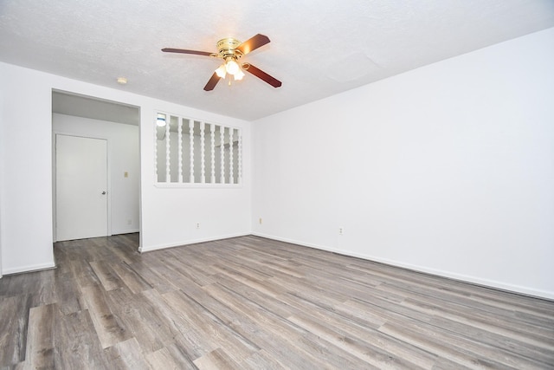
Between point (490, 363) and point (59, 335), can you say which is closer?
point (490, 363)

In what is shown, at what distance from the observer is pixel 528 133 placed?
240 centimetres

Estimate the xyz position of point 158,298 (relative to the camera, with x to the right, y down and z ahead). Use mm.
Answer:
(-1129, 1084, 2332)

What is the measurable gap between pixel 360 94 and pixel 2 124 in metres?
4.66

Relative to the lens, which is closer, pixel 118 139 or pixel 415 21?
pixel 415 21

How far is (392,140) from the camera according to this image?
10.9ft

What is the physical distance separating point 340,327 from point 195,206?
3590 millimetres

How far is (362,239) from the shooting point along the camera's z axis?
3621 millimetres

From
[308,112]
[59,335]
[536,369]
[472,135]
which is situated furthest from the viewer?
[308,112]

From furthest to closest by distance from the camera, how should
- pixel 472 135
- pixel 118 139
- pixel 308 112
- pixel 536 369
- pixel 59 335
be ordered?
1. pixel 118 139
2. pixel 308 112
3. pixel 472 135
4. pixel 59 335
5. pixel 536 369

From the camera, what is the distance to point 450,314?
2.01m

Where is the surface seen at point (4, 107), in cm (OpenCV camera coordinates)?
(-331, -95, 296)

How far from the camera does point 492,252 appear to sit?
8.44 feet

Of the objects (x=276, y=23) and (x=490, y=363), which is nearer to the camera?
(x=490, y=363)

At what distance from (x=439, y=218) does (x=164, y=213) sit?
416cm

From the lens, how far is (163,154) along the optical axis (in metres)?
6.21

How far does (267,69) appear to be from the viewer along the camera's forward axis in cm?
308

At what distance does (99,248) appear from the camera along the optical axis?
434cm

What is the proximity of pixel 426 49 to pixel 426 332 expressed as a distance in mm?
2739

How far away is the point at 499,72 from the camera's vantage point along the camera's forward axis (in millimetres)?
2547

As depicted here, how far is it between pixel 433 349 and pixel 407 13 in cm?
259

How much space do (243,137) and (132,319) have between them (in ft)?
13.7

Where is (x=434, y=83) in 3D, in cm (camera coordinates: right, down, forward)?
(190, -122, 294)
